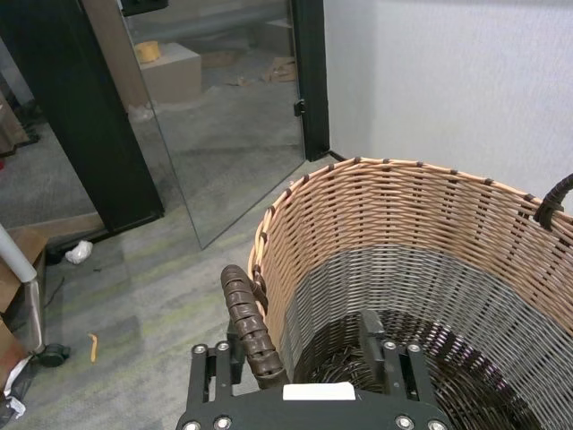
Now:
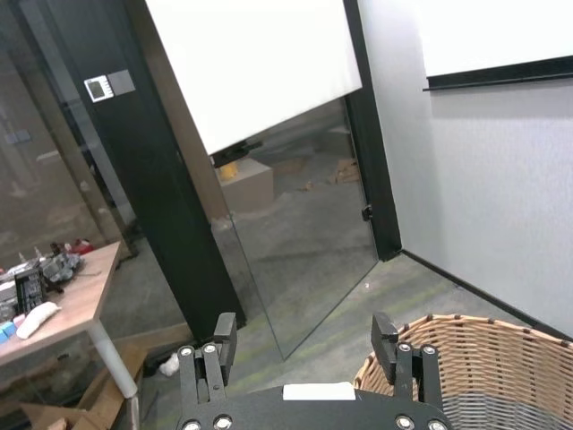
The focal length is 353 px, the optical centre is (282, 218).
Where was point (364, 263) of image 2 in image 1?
[291, 162]
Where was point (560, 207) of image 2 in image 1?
[485, 106]
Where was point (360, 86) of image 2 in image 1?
out of view
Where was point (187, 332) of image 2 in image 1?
[98, 222]
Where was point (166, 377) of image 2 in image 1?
[74, 265]
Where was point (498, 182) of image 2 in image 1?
[433, 78]
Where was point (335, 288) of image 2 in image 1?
[260, 183]
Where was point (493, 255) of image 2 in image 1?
[415, 157]
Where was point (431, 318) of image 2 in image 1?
[359, 158]
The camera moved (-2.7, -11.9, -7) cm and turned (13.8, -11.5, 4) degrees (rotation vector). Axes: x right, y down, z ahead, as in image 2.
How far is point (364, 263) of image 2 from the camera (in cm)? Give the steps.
In image 1: (291, 162)
Lens distortion: small
Corrected for the turn = (291, 162) rotated by (-13.8, 11.5, -4) degrees = (362, 244)
Parallax in y = 244 − 263 = -19 px
Pixels from centre = 244 − 218 = 26 px
Depth = (focal length × move down − pixels from centre × move ahead) ÷ parallax = (353 × (-11.9) − 26 × (-7)) ÷ (-19) = (-4200.7 − (-182)) ÷ (-19) = -4018.7 ÷ (-19) = 211.5 cm
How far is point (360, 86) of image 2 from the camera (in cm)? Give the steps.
In image 1: out of view, so can't triangulate
Depth ≈ 175.3 cm
